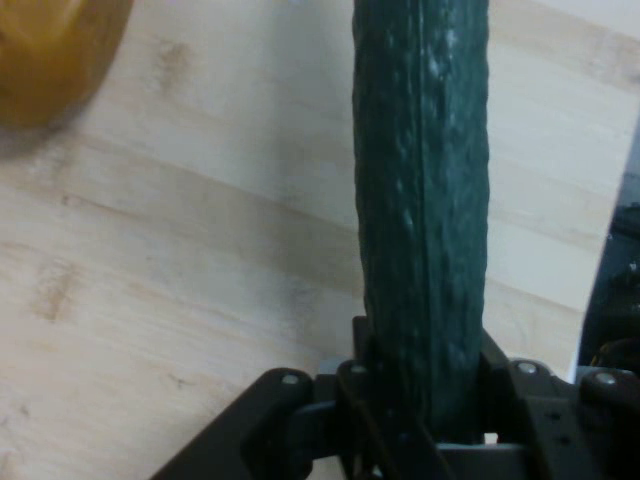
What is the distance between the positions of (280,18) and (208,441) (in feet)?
0.626

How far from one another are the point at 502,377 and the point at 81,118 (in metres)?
0.185

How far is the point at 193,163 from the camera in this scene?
240 mm

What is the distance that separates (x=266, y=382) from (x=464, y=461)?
45mm

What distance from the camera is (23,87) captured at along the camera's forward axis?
0.670ft

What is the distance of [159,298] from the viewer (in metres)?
0.233

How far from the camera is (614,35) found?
0.262 m

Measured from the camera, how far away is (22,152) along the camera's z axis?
9.23 inches

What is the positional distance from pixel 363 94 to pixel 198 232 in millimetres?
114

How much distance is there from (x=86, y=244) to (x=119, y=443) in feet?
0.248

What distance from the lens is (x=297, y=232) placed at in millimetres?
240

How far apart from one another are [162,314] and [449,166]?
5.44 inches

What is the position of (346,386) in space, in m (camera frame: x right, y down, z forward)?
(0.005, 0.031, 0.127)

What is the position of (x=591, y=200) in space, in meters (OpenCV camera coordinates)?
(0.112, -0.016, 0.253)

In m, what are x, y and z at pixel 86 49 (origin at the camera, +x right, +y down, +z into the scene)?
(-0.081, -0.066, 0.212)

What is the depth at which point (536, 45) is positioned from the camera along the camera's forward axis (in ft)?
0.846

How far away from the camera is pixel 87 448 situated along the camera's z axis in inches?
8.86

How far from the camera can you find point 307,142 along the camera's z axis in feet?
0.803
